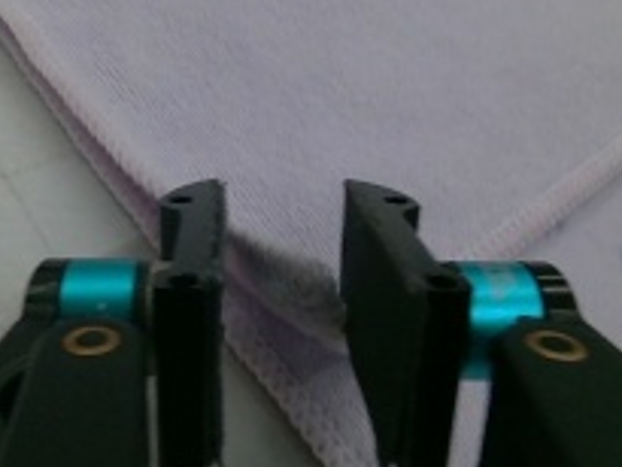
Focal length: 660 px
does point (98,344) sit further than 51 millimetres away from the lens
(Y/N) Y
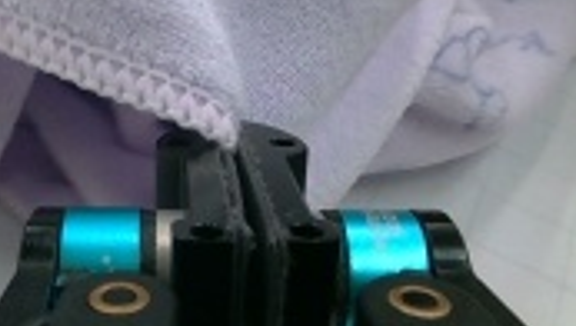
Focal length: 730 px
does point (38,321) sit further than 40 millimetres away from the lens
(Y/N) Y
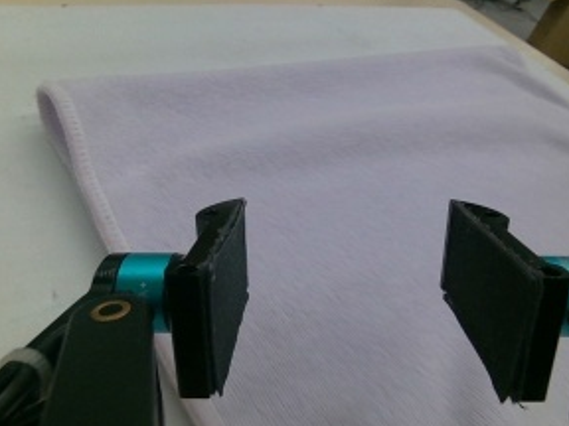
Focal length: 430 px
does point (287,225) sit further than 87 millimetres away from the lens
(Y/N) Y
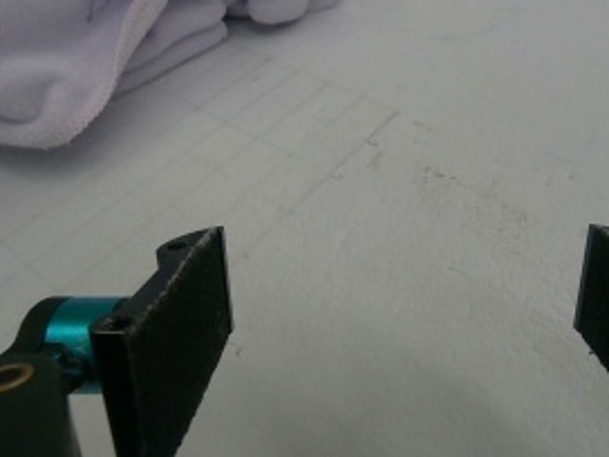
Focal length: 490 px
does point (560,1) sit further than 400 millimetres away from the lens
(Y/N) N
